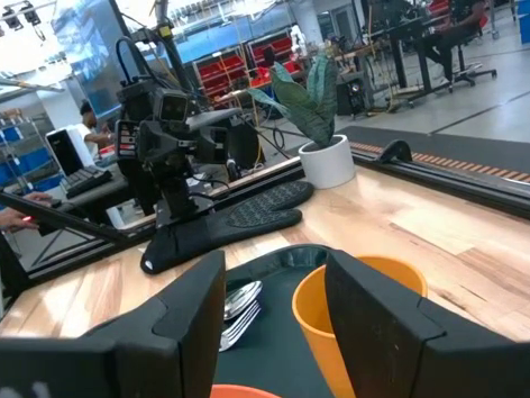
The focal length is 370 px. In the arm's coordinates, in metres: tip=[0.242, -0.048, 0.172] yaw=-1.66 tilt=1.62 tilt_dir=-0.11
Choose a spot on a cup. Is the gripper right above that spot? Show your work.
Cup: at (310, 310)
Spot straight below the gripper: below the image
Error right in the image: about 0.005 m
Error up in the image: about 0.116 m
Image right, in the arm's axes = (cos(yaw), sin(yaw)) = (cos(-1.66), sin(-1.66)) = (-0.089, -0.996)
Image up, in the arm's axes = (-sin(yaw), cos(yaw)) = (0.996, -0.089)
Move = error right * image right + error up * image up = 0.005 * (-0.089, -0.996) + 0.116 * (0.996, -0.089) = (0.115, -0.015) m
Target = tip + move = (0.242, -0.048) + (0.115, -0.015) = (0.357, -0.063) m
Distance to move = sqrt(0.115^2 + (-0.015)^2) = 0.116 m
Lined up (within 0.02 m)? 0.116 >= 0.02, so no
